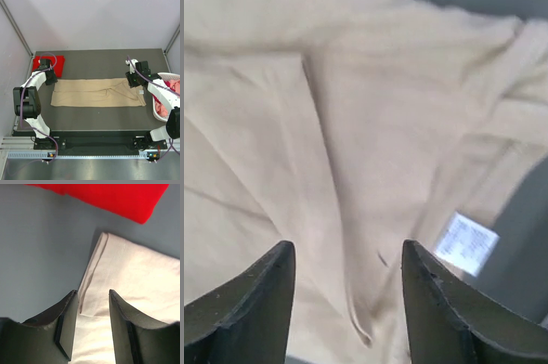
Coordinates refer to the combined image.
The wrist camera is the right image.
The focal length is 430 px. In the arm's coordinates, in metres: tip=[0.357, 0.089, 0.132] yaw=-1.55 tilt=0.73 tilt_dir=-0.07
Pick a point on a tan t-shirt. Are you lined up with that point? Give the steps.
Tan t-shirt: pixel (227, 120)
Spot straight below the gripper: (334, 194)
Offset right in the image: about -0.063 m
Offset up in the image: about 0.043 m
Image right, in the arm's axes = (cos(yaw), sin(yaw)) = (cos(-1.55), sin(-1.55)) = (0.021, -1.000)
Image up, in the arm's axes = (-sin(yaw), cos(yaw)) = (1.000, 0.021)
Move = offset right * image right + offset up * image up = -0.063 * (0.021, -1.000) + 0.043 * (1.000, 0.021) = (0.042, 0.064) m
Goal = tip + move = (0.357, 0.089) + (0.042, 0.064) = (0.399, 0.153) m
Distance to move = sqrt(0.042^2 + 0.064^2) = 0.077 m
Lined up (within 0.02 m)? 0.077 >= 0.02, so no
